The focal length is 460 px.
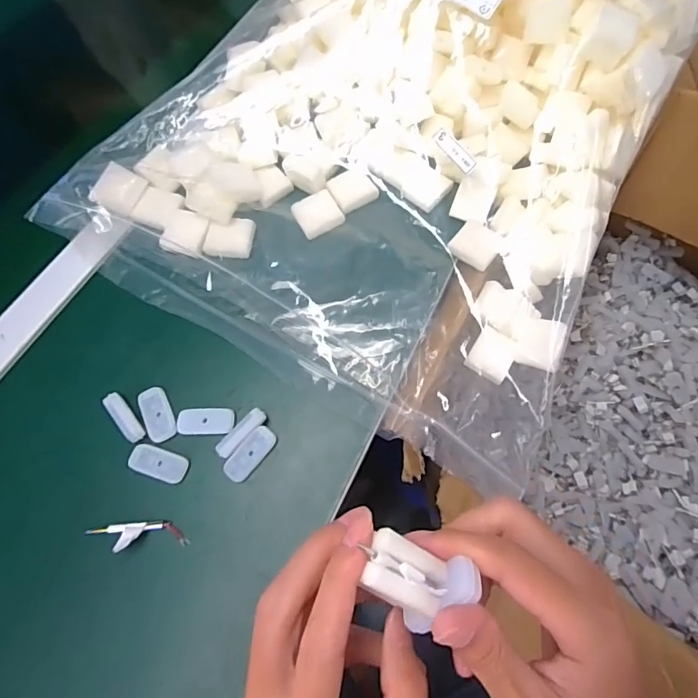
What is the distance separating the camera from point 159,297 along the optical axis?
438 millimetres

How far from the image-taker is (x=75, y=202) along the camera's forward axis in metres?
0.42

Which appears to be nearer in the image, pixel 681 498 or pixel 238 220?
pixel 238 220

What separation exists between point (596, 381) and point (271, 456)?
0.52m

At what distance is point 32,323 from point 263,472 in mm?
255

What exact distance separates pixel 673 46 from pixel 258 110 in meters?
0.42

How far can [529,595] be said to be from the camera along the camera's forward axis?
0.21 m

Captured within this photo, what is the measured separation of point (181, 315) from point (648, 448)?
63.8cm

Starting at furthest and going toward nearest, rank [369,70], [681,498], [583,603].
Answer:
[681,498], [369,70], [583,603]

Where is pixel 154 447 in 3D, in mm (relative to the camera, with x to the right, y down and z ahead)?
(-148, 70, 390)

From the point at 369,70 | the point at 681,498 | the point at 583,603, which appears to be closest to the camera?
the point at 583,603

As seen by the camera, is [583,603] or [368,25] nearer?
[583,603]

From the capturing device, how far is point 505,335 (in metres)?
0.40

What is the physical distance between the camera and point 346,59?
430 mm

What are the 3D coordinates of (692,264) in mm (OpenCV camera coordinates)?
(553, -138, 685)

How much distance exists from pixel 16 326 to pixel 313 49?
38.3 cm

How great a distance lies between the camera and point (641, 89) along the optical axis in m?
0.36

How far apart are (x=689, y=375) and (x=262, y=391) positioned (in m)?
0.59

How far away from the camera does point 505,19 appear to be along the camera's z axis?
0.42 m

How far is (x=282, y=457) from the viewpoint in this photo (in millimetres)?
385

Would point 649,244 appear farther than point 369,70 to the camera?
Yes

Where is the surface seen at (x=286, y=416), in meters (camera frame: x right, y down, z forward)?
(-0.049, 0.049, 0.393)

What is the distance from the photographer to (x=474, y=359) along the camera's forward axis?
0.40 m
